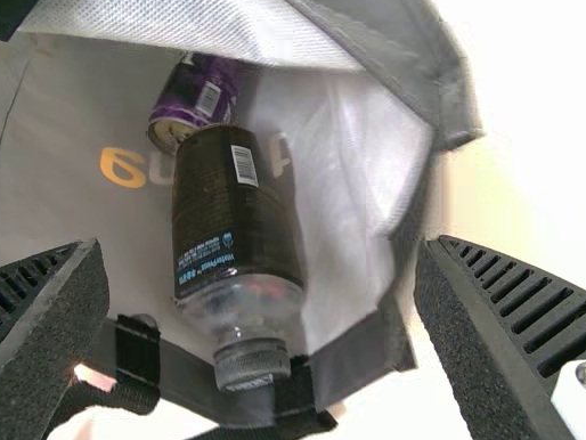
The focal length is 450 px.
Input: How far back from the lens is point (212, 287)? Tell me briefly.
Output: The depth at point (212, 287) is 24.4 cm.
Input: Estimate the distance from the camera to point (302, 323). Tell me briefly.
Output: The distance from the camera to point (302, 323) is 26.5 cm.
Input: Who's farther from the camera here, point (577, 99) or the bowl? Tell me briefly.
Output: I don't see any bowl in this image.
